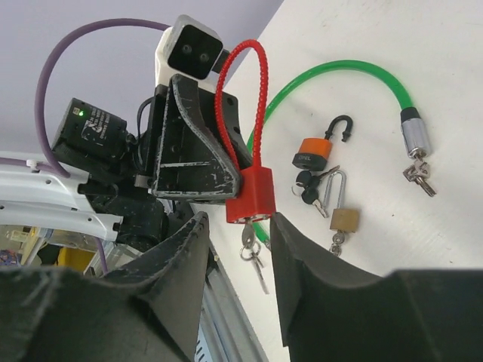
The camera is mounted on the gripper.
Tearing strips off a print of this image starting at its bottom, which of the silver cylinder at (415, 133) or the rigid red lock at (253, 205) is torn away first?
The rigid red lock.

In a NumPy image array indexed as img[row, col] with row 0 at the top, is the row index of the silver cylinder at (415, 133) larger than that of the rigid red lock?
No.

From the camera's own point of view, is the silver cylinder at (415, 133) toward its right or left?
Right.

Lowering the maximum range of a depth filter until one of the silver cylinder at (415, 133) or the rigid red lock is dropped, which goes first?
The silver cylinder.

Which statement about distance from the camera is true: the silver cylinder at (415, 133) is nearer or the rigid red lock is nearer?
The rigid red lock is nearer.

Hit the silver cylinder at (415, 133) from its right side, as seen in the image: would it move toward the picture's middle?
Yes.

